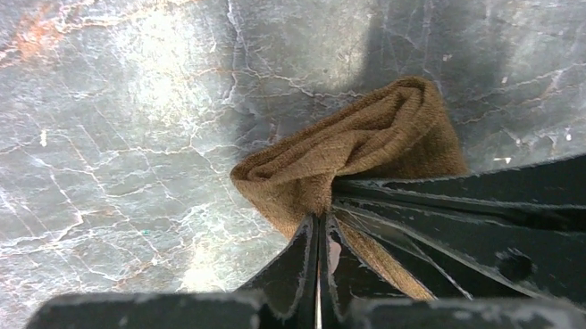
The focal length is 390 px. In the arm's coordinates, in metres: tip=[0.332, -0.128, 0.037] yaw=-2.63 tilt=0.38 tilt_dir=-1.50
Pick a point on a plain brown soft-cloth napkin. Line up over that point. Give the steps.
Plain brown soft-cloth napkin: at (388, 138)
Going straight down, the gripper lands at: (308, 184)
Gap right in the picture: about 0.024 m
Gap up in the picture: about 0.033 m
Picture right, in the arm's axes = (cos(yaw), sin(yaw)) = (cos(-2.63), sin(-2.63)) = (-0.872, -0.490)
Picture up, in the arm's axes = (-sin(yaw), cos(yaw)) = (0.490, -0.872)
Move = gap right * picture right + gap up * picture up = 0.024 * (-0.872, -0.490) + 0.033 * (0.490, -0.872) = (-0.005, -0.041) m
Goal = tip + move = (0.332, -0.128) + (-0.005, -0.041) = (0.327, -0.169) m
Distance to move = sqrt((-0.005)^2 + (-0.041)^2) = 0.041 m
Lined up before the move (within 0.02 m)? 0.041 >= 0.02, so no
